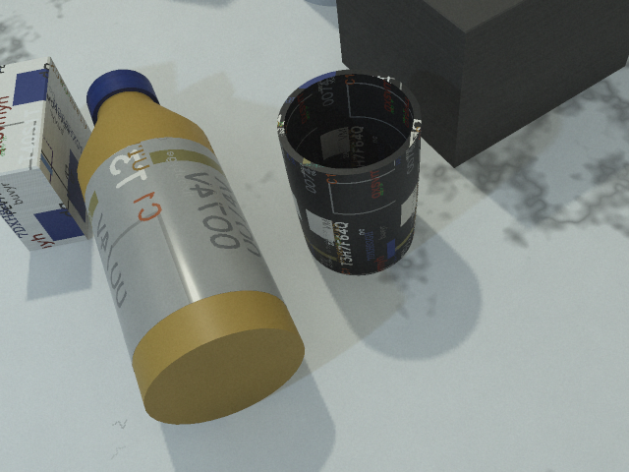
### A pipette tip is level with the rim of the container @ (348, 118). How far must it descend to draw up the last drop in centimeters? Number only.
5.7

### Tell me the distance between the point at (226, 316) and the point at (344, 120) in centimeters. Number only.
9.8

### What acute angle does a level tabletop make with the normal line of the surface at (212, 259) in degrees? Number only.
68

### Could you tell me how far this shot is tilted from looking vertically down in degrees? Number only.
35

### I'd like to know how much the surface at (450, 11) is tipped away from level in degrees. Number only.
1

